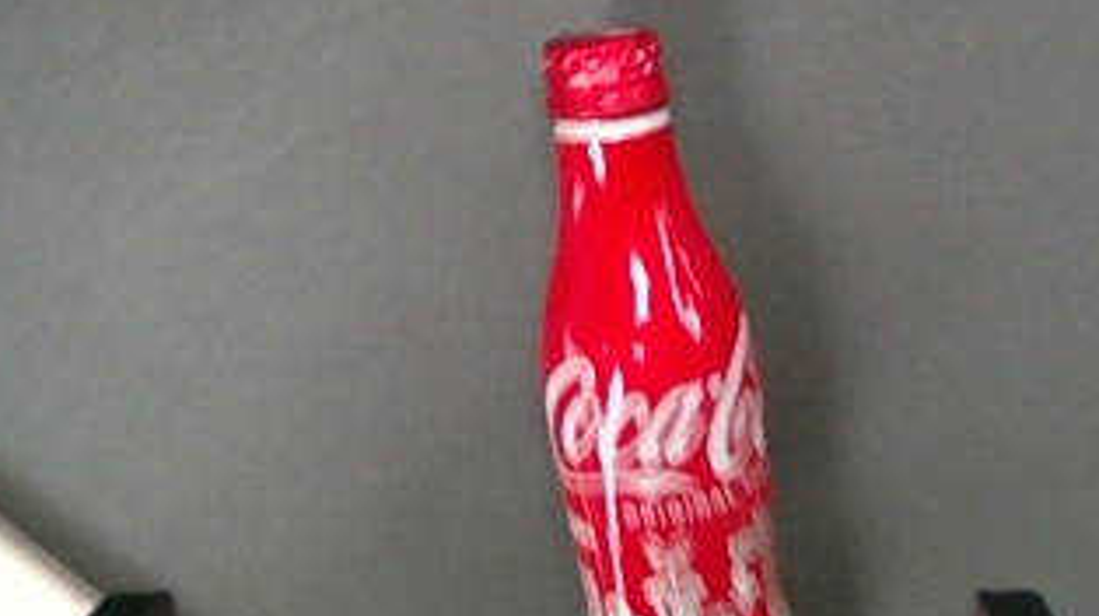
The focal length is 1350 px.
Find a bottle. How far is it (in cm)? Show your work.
Location: (649, 344)
Edge pixels: (549, 436), (760, 399)
Apparent size = √((760 - 549)² + (436 - 399)²) = 214 px
Actual size ≈ 4.8 cm
Distance = focal length × actual size / apparent size = 1350 × 4.8 / 214 = 30.3 cm
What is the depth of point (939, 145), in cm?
33.5
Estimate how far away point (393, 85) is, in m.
0.335
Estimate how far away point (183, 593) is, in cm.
36.4
